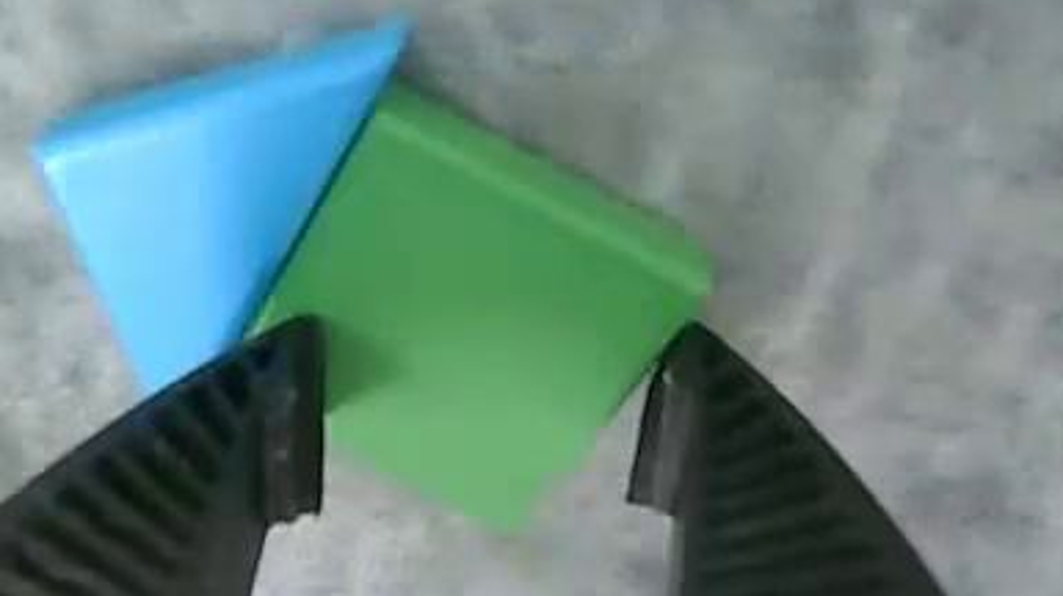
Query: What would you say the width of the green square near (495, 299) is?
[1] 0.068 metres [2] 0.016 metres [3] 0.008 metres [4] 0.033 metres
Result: 4
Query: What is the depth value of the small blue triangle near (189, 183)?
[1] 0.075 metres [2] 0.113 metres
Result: 2
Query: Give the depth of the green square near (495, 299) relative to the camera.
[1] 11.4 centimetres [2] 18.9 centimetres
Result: 1
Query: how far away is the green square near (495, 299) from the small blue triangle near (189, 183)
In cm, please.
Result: 3.0 centimetres
